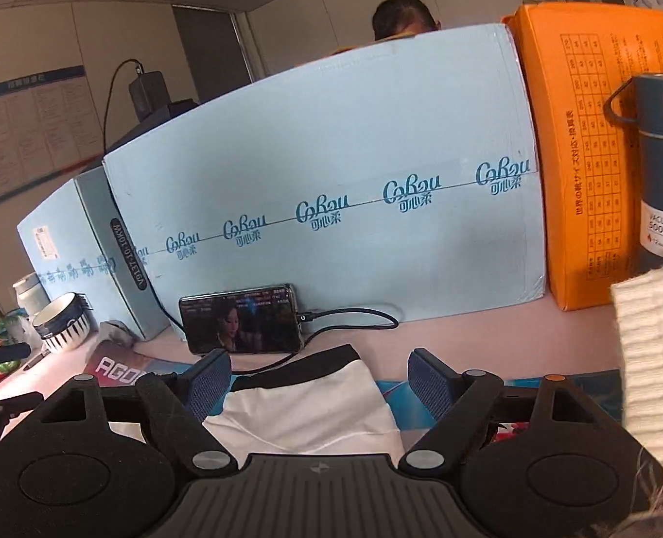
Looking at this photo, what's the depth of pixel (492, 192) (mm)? 302 millimetres
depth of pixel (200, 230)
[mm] 382 millimetres
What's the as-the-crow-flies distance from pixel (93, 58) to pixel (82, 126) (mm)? 583 millimetres
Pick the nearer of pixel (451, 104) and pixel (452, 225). pixel (451, 104)
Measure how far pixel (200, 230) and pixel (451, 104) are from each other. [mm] 286 millimetres
